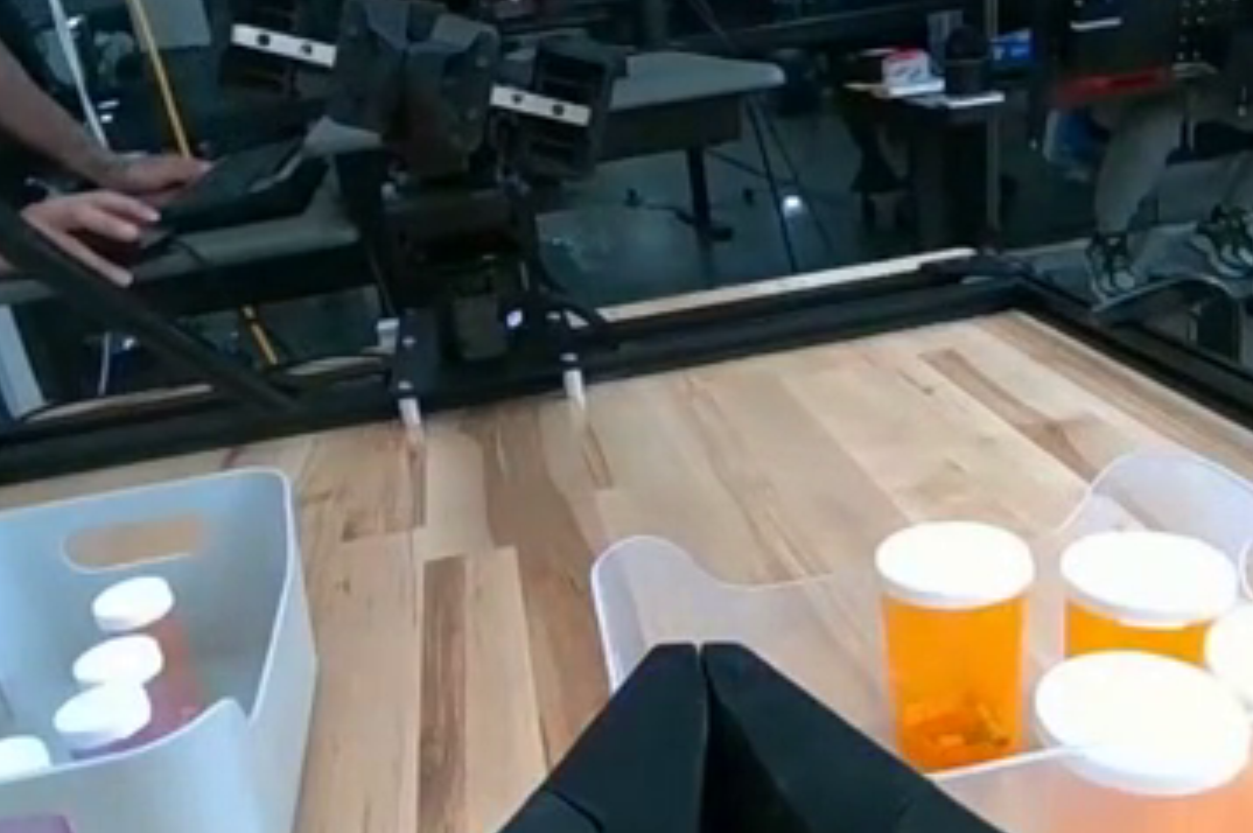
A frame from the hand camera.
Q: If the gripper traveled in a straight line from the camera to each object, which trip would be longer, the white cap at (1146,719) or the small bottle at (134,610)?
A: the small bottle
Q: If the two were slid sideways, each keeping its distance from the camera, until they overlapped in the picture, which of the white cap at (1146,719) or the small bottle at (134,610) would be partly hidden?
A: the small bottle
Q: If some code reports x(the white cap at (1146,719)) < x(the small bottle at (134,610)) for this photo, which way across the image, right or left, does its x-axis run?
A: left
